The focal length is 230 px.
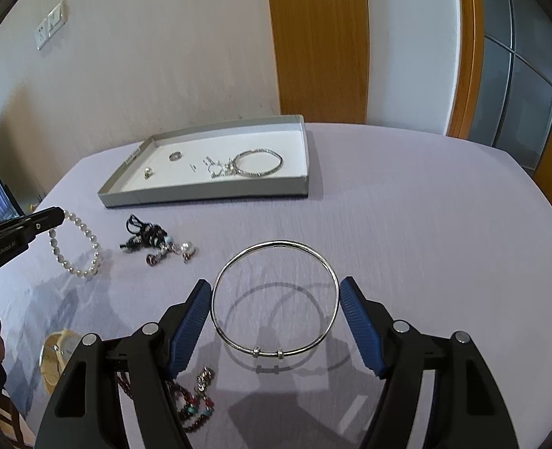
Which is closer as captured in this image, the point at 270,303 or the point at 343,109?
the point at 270,303

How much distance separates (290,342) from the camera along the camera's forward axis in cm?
14.3

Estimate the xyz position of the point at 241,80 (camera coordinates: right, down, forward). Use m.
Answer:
(-0.065, -0.272, 0.366)

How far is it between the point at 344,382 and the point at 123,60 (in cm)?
62.9

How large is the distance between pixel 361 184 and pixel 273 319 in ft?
0.611

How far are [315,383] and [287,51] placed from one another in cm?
43.8

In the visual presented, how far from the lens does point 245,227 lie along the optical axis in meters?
0.223

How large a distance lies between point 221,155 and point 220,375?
29.4cm

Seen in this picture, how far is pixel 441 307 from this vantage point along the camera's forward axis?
142 mm

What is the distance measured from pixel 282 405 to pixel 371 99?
459 millimetres

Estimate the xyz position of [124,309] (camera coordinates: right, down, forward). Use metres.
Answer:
(-0.139, 0.078, 0.165)

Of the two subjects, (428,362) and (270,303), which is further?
(270,303)

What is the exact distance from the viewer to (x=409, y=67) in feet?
0.960

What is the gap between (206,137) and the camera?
388mm

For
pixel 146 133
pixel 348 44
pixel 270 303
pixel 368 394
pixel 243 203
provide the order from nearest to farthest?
1. pixel 368 394
2. pixel 270 303
3. pixel 243 203
4. pixel 348 44
5. pixel 146 133

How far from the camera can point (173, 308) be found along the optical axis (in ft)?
0.281

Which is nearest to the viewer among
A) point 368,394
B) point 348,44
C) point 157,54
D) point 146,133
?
point 368,394

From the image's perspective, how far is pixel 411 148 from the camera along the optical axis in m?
0.319

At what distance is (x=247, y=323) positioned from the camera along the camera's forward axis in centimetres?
15.6

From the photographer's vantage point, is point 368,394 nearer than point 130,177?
Yes

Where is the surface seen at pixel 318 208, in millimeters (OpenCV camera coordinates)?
(44, -17, 235)

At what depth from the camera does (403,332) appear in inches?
2.65

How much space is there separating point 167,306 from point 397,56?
495mm
